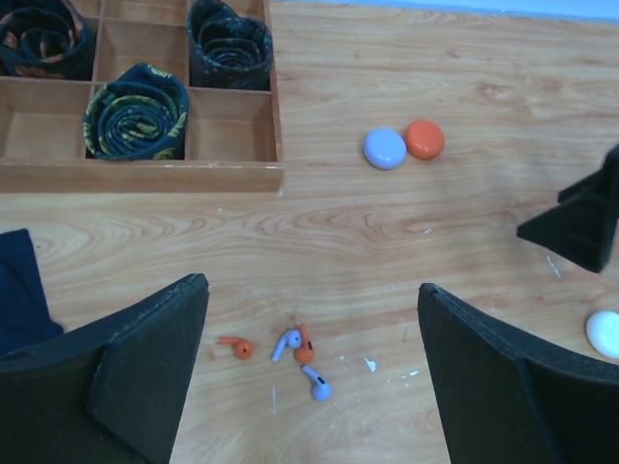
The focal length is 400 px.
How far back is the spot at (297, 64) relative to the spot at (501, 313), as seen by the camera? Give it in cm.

Depth difference is 8.3 centimetres.

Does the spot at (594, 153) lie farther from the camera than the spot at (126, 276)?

yep

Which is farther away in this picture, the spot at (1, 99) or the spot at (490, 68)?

That would be the spot at (490, 68).

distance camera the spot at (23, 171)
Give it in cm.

Maybe 33.2 centimetres.

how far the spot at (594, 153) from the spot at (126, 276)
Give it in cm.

Looks like 60.6 centimetres.

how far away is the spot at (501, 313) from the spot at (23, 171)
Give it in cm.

Roughly 47.0 centimetres in a straight line.

